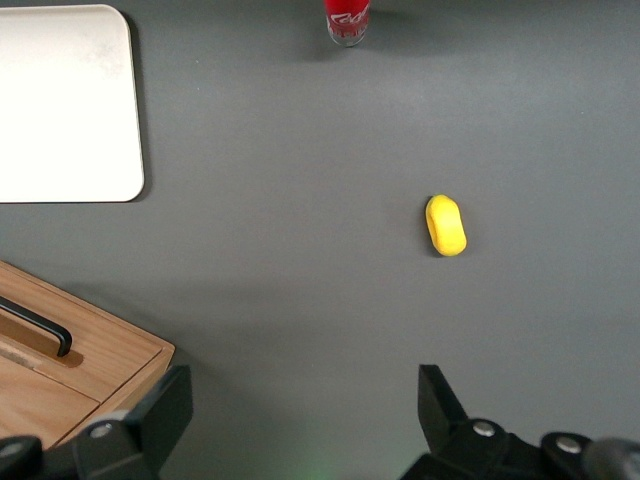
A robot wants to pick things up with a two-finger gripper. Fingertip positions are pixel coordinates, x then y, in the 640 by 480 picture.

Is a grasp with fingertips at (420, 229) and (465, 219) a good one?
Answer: Yes

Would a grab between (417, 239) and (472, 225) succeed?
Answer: Yes

